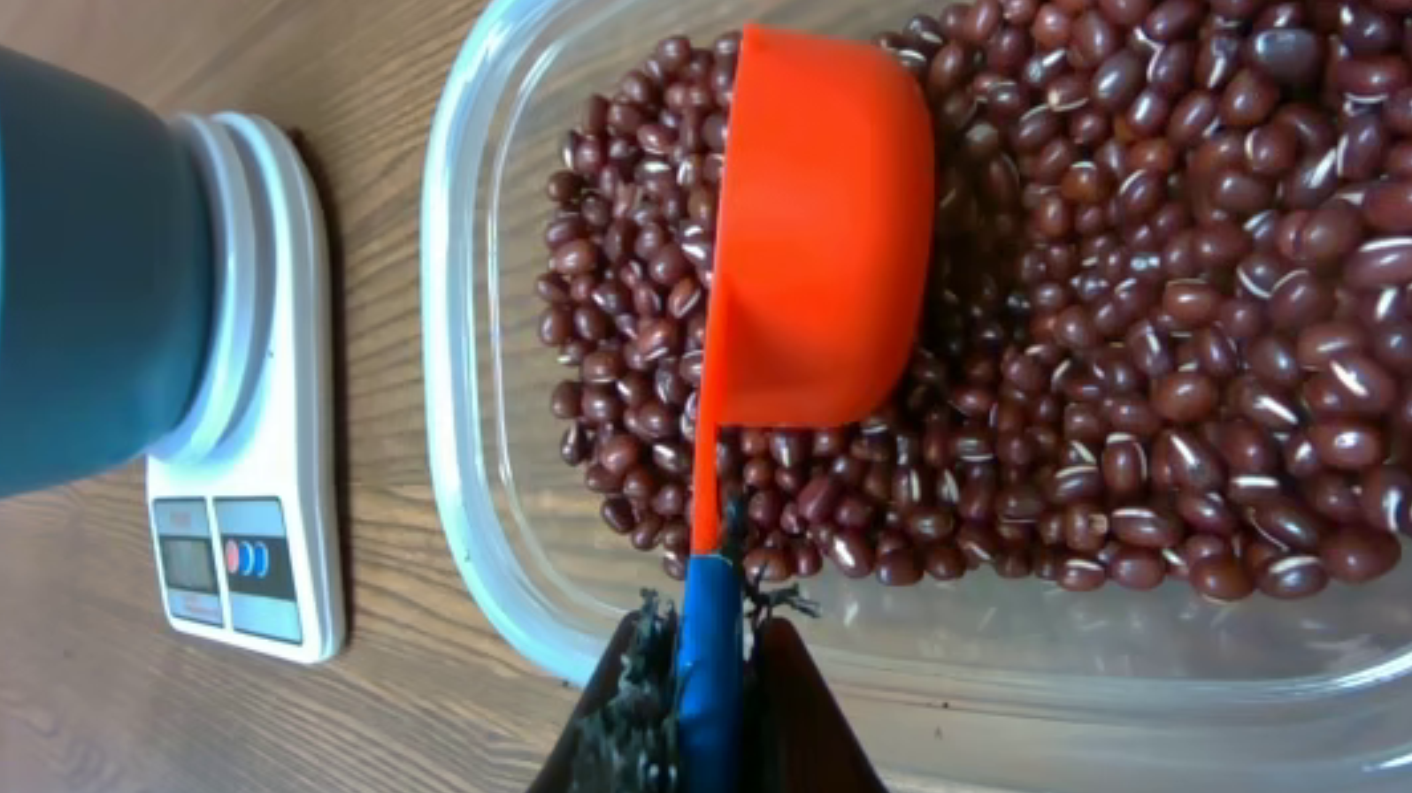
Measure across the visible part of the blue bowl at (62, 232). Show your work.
True span ≈ 14.0 cm
Edges: (61, 70), (61, 484)
Span in pixels = 484 - 70 = 414 px
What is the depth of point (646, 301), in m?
0.141
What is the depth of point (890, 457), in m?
0.142
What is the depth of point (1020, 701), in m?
0.158
